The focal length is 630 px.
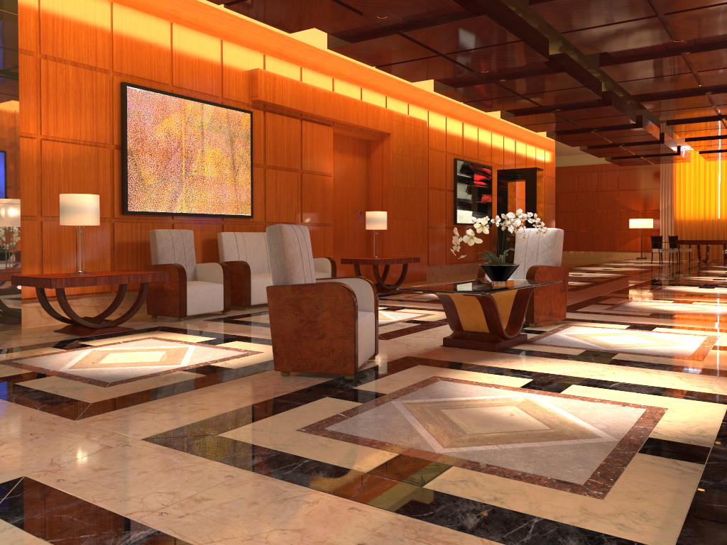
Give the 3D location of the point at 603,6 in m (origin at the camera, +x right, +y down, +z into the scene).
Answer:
(2.51, -2.52, 6.58)

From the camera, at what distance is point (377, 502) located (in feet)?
6.84

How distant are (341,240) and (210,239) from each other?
334cm

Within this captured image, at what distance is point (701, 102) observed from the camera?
11322 millimetres

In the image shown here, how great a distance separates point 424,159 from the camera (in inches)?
487

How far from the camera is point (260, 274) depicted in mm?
7896

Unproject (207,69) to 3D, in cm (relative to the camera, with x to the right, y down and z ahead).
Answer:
(-197, -225, 796)

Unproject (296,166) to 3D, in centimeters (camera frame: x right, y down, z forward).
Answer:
(-100, -121, 939)

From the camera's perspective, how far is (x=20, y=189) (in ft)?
19.8

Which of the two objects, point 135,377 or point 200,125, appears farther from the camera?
point 200,125

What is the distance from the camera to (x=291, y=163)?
930 centimetres

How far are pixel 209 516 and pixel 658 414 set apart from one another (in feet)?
7.35

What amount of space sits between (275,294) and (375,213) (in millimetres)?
5964

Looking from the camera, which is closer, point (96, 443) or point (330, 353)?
point (96, 443)

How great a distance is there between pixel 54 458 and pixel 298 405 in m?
1.19

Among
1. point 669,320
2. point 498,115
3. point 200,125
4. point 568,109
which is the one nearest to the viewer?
point 669,320

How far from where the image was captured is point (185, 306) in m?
6.55

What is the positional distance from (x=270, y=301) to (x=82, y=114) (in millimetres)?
3935

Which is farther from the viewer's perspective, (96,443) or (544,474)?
(96,443)

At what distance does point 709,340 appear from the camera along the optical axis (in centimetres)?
528

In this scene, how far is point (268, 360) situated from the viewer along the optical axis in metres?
4.47

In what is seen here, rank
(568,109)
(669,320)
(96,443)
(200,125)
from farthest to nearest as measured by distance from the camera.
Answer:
(568,109), (200,125), (669,320), (96,443)

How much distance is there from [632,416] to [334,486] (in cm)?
166
